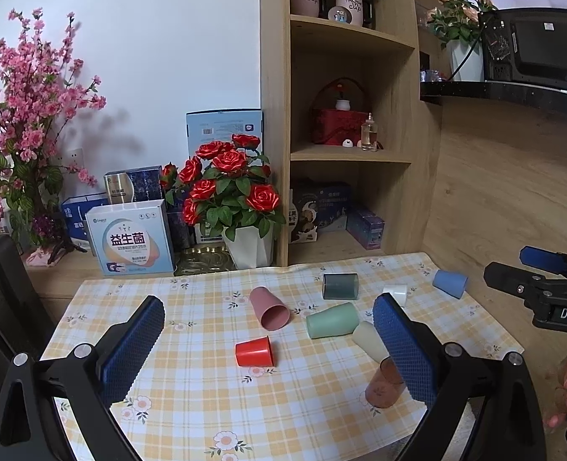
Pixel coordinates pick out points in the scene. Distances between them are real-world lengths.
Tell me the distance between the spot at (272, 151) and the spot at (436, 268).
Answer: 69.2 cm.
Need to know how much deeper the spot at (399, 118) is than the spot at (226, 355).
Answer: 26.2 cm.
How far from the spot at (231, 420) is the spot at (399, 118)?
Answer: 93.9 cm.
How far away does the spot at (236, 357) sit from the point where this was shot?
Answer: 48.9 cm.
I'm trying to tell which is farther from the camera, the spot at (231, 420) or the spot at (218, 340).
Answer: The spot at (218, 340).
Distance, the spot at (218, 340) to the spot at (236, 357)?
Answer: 6.4 cm.
